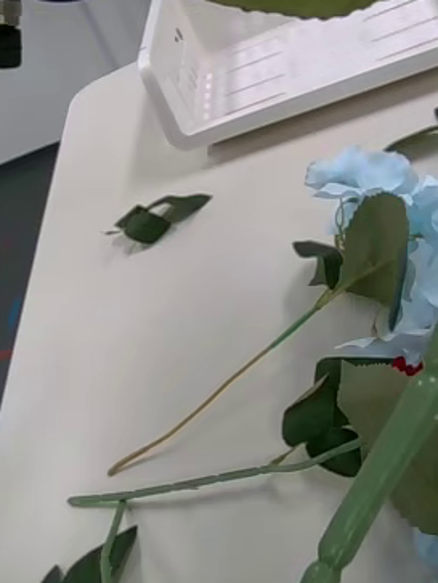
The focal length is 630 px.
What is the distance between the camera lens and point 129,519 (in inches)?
17.23

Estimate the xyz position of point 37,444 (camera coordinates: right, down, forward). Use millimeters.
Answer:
(-155, 131, 523)

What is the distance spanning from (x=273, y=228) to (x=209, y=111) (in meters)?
0.251

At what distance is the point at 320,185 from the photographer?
0.449 metres

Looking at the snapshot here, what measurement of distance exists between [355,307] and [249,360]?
0.302 feet

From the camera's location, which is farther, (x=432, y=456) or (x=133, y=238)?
(x=133, y=238)

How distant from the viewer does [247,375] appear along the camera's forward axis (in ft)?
1.613

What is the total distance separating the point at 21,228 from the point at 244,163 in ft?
6.303

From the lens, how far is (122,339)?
57.6cm

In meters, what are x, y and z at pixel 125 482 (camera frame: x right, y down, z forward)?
(-0.070, 0.144, 0.461)

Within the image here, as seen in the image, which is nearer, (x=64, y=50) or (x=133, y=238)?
(x=133, y=238)

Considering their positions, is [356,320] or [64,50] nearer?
[356,320]

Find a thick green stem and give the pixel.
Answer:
(422, 416)

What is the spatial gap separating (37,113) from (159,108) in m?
2.213

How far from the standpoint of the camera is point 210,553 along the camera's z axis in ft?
1.303

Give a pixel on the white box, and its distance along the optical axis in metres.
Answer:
[332,36], 0.806 metres

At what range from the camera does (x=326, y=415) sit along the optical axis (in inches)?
15.40

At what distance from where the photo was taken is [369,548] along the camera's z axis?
0.364 metres

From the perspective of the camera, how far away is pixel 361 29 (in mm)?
789
